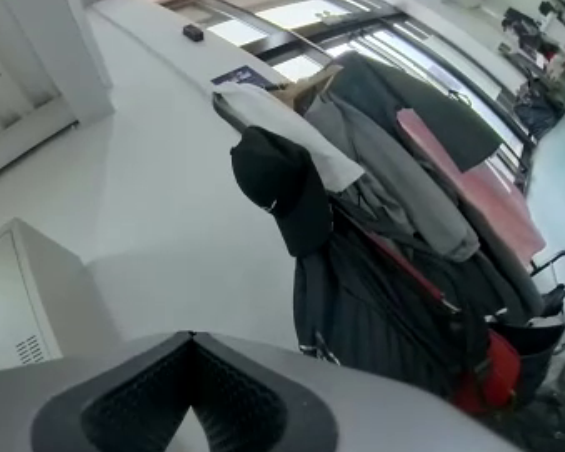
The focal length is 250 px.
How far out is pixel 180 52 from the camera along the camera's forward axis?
1507 mm

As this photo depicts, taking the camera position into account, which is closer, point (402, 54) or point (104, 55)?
point (104, 55)

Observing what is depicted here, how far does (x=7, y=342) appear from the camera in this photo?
335 millimetres

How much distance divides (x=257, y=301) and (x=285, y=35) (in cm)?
255.6

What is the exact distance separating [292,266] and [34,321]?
3.059ft

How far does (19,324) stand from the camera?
36.2cm

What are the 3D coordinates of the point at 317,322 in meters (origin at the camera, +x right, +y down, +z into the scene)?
(0.064, 0.162, 0.432)

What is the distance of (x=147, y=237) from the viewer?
976mm

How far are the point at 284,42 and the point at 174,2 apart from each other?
2.00m

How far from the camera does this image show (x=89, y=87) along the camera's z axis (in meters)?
0.98

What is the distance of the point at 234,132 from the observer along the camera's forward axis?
4.269 feet

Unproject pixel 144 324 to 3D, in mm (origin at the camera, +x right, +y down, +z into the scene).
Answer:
(-511, 397, 842)

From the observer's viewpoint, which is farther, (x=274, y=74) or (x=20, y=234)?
(x=274, y=74)

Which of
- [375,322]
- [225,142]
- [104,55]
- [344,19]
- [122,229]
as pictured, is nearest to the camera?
[375,322]

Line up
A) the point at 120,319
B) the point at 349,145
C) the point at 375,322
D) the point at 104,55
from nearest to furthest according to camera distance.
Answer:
the point at 375,322
the point at 349,145
the point at 120,319
the point at 104,55

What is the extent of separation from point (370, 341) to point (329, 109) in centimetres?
56.2

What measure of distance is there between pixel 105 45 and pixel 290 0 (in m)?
2.86

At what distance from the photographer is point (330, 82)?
2.180ft

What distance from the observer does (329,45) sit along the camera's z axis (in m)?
2.47

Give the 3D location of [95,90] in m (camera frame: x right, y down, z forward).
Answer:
(-0.986, -0.774, 1.026)

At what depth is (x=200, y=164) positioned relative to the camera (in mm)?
1178

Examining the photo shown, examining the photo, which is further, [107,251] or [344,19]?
[344,19]

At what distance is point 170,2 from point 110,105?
280.2cm
